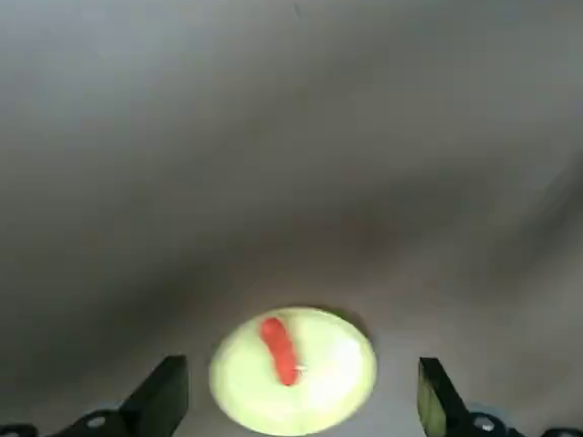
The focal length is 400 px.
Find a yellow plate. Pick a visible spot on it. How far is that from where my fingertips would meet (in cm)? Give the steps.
Where the fingertips would meet: at (305, 363), depth ~ 15.6 cm
Yellow plate: at (319, 387), depth ~ 47.6 cm
Ahead = object depth - fingertip depth = 47.6 - 15.6 = 32.0 cm
Right of the fingertips ~ 0.1 cm
Down from the fingertips ~ 13.4 cm
Total distance = sqrt(ahead**2 + right**2 + down**2) = sqrt(32.0**2 + 0.1**2 + 13.4**2) = 34.7 cm
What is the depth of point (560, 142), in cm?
39.5
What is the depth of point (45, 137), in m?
0.333
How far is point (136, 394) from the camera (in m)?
0.111
